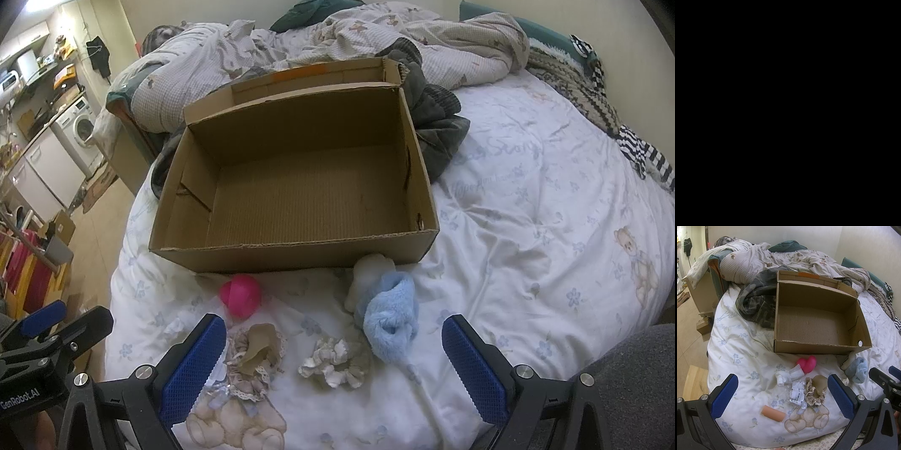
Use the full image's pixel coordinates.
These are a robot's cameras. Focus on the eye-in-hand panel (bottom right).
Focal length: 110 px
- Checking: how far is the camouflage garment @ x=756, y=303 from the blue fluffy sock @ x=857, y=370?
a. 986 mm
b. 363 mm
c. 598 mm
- b.
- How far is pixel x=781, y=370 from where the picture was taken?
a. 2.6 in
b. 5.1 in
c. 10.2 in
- c.
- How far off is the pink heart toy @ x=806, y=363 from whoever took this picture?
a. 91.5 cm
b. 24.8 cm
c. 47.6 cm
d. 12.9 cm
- b.
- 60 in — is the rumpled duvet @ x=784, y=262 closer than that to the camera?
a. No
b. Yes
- b.
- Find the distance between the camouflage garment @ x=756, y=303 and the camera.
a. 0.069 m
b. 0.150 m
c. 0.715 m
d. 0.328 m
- d.
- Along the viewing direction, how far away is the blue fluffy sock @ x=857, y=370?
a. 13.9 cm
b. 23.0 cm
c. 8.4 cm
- b.
